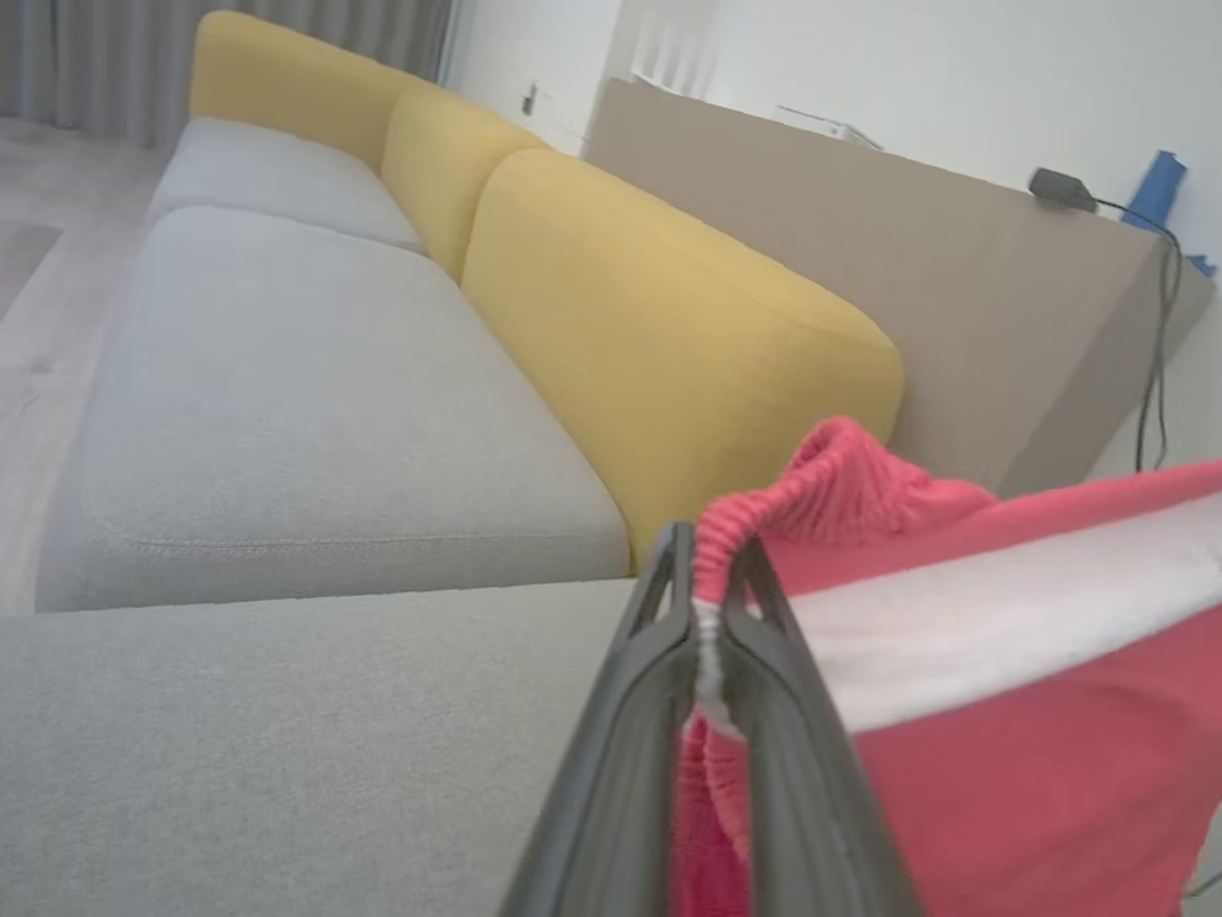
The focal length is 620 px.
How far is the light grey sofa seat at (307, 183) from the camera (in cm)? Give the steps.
Physical span ~ 55.7 cm
Endpoints: (168, 167), (388, 193)
Span in pixels = sqrt((388 - 168)**2 + (193 - 167)**2) = 222 px
Distance = focal length * physical span / span in pixels = 620 * 55.7 / 222 = 155.6 cm
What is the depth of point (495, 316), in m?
1.313
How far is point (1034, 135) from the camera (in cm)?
103.8
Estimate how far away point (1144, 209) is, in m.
0.860
